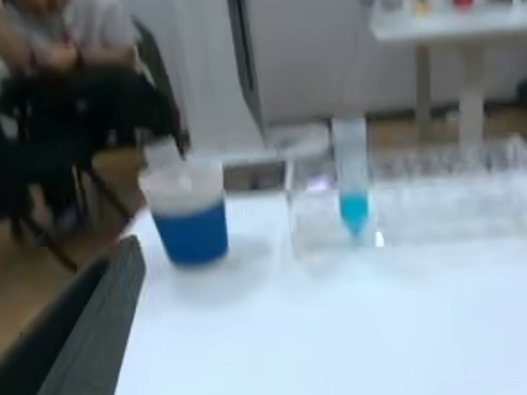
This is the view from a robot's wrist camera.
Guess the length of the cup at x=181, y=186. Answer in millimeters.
97 millimeters
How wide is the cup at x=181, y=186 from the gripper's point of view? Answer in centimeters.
6.3 centimeters
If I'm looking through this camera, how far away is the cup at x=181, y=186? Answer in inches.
19.9 inches
